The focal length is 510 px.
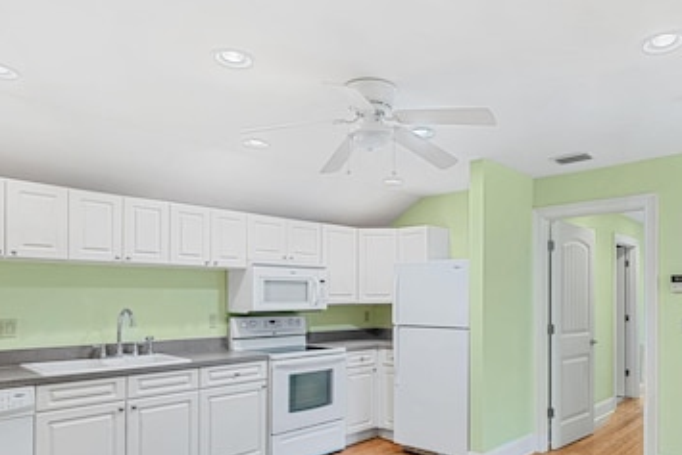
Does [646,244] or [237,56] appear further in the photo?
[646,244]

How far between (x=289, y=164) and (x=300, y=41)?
205 centimetres

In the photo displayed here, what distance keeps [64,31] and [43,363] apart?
2.37m

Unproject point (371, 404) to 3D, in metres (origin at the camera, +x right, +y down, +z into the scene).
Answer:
(0.32, 1.74, 4.83)

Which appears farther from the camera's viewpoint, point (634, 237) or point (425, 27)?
point (634, 237)

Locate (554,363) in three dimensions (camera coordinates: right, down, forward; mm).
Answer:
(1958, 1250, 4336)

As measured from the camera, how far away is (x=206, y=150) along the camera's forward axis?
4.02 meters

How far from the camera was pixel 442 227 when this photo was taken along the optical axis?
5216mm

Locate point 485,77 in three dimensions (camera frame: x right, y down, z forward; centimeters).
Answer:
(74, -74, 259)

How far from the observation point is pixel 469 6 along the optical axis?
6.53ft

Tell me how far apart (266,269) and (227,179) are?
0.81 m

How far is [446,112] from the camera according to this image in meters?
2.37

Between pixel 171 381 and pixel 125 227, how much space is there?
116 centimetres

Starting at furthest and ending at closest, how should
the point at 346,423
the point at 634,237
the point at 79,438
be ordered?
the point at 634,237, the point at 346,423, the point at 79,438

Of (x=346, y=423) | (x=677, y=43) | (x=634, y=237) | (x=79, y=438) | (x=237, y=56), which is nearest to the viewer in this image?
(x=677, y=43)

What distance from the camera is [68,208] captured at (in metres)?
3.73

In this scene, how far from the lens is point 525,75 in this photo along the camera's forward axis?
254 cm

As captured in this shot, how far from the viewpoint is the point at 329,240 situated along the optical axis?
508 cm

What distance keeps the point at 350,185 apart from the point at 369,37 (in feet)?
8.81

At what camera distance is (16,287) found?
3.76 metres

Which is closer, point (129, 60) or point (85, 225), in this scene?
point (129, 60)

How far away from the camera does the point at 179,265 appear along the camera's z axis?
13.8 feet

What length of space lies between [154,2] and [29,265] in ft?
8.09
